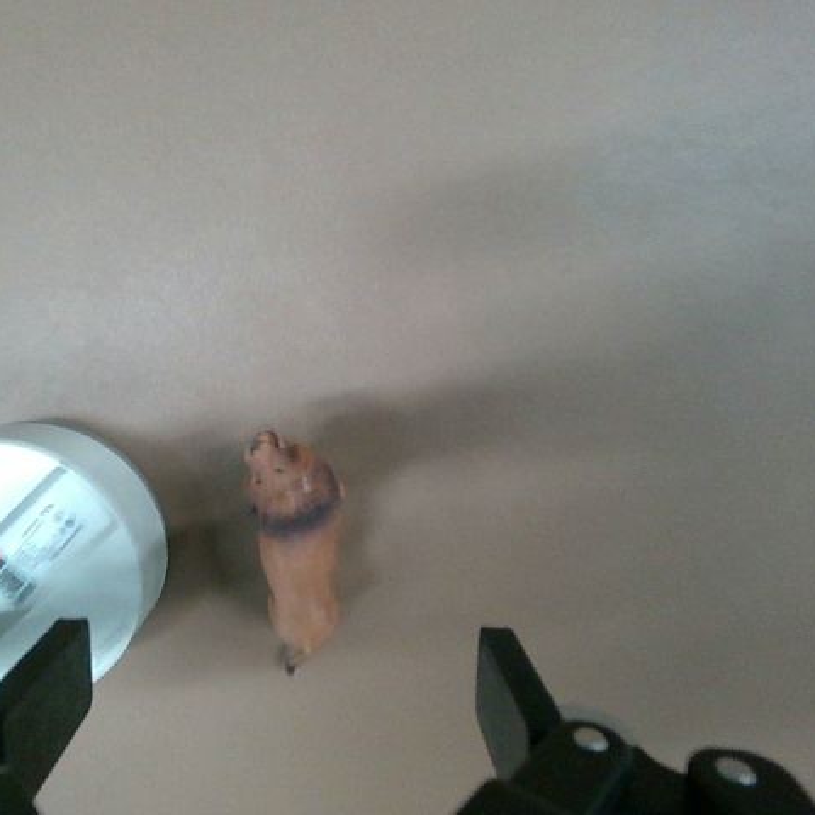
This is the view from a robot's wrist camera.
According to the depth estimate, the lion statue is 23.2 cm from the camera.
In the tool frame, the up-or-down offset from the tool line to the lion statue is 0.8 cm up.
